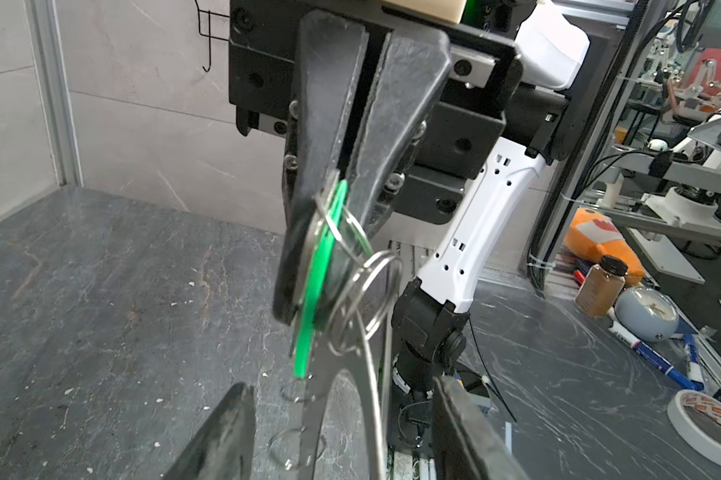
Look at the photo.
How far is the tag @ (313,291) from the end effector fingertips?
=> approx 3.4 centimeters
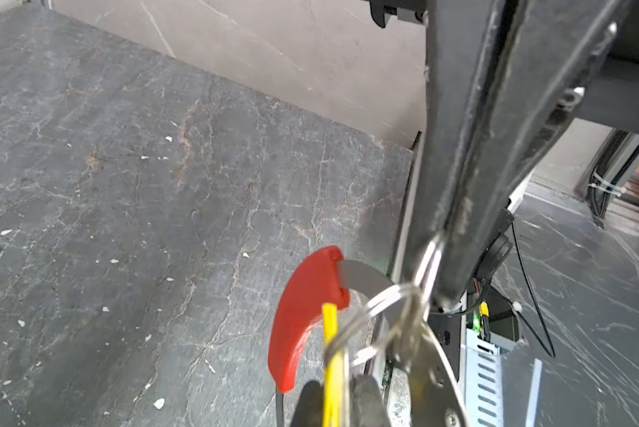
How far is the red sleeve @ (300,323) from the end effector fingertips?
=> approx 5.3 centimeters
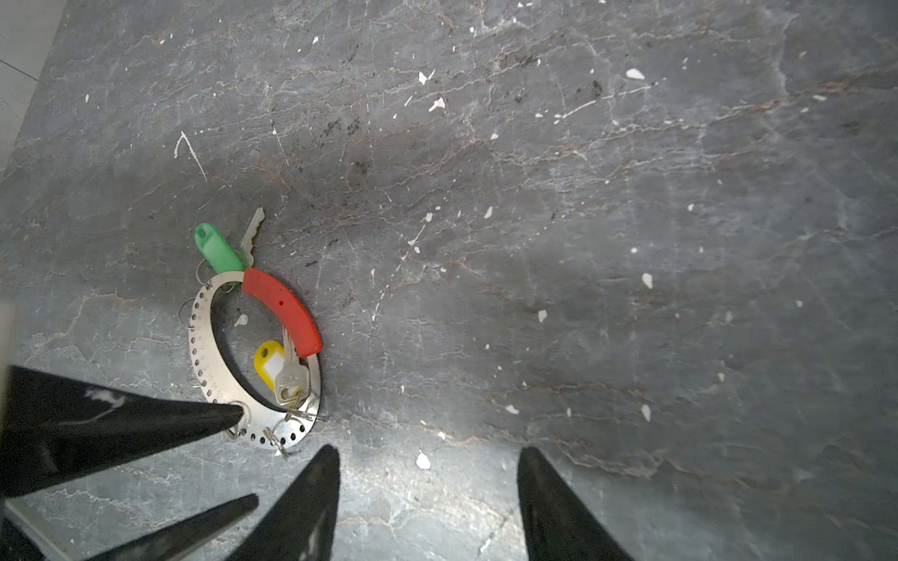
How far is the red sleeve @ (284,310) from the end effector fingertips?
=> approx 15.4 centimeters
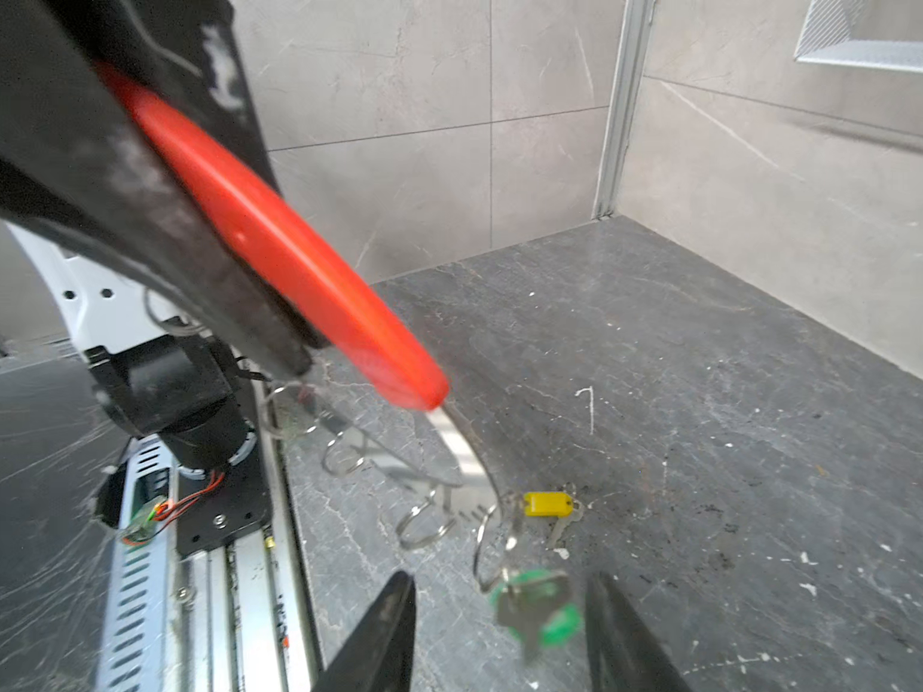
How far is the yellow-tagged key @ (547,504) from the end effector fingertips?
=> approx 28.9 centimeters
